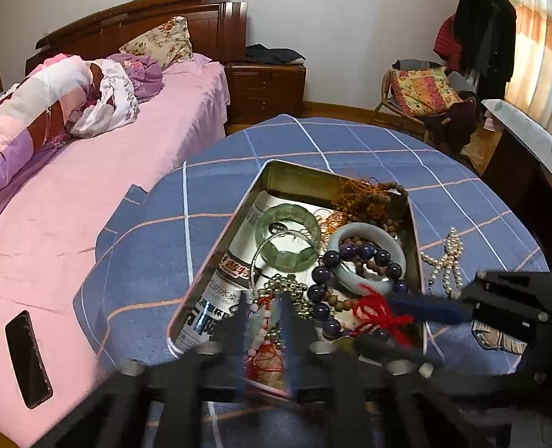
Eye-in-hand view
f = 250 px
Point column 266, row 145 from the pink bed seen at column 74, row 205, distance?
1. 22 cm
2. 45 cm
3. 91 cm
4. 11 cm
2.
From the camera's point of view, is the pink bed seen at column 74, row 205 more than 30 cm away?
1. No
2. Yes
2.
Tell me the distance between the camera and point column 388, row 379.
1. 3 cm
2. 1 cm
3. 6 cm
4. 2 cm
3.
With point column 148, row 332 as zero, what's the depth of point column 308, row 70?
1. 164 cm
2. 104 cm
1.
What distance separates point column 266, row 145 from the camera?
1. 145 cm
2. 300 cm
3. 70 cm
4. 34 cm
4.
what depth is point column 346, row 182 at
1. 38 cm
2. 102 cm
3. 24 cm
4. 63 cm
3.
What's the range from the camera to point column 304, row 253?
1. 20 cm
2. 12 cm
1.
